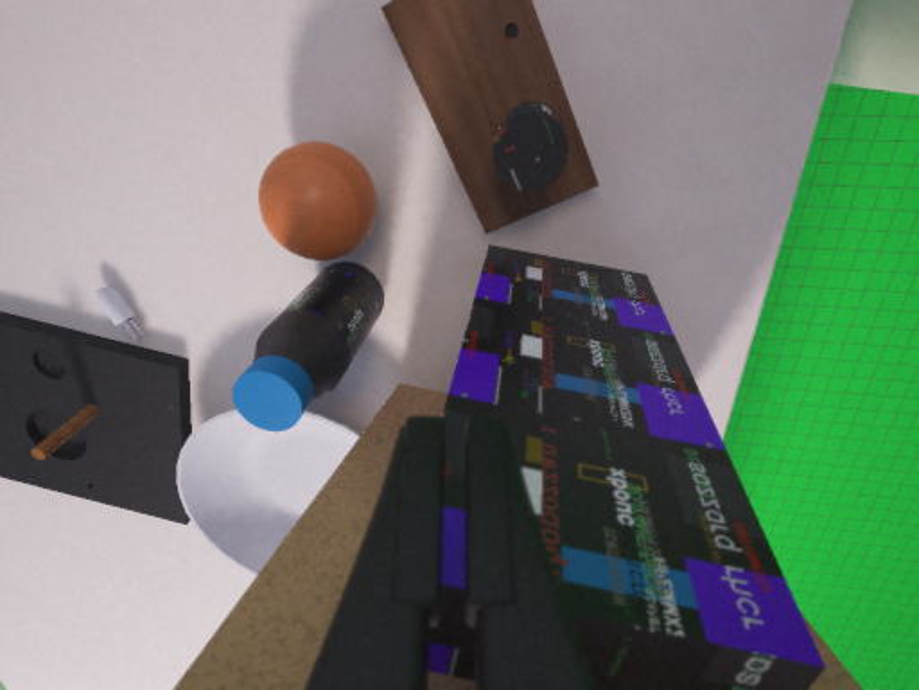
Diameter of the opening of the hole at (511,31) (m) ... 0.006
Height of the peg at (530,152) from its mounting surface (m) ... 0.046
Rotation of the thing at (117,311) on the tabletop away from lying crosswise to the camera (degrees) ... 66
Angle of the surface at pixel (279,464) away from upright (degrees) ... 90
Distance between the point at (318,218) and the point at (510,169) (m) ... 0.089
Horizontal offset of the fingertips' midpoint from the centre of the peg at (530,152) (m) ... 0.028
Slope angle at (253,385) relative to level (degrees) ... 0
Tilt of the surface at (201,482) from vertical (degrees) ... 41
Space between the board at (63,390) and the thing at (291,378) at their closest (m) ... 0.105
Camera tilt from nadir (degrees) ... 29
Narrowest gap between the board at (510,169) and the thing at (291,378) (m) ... 0.071
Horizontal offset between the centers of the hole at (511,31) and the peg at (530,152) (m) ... 0.044
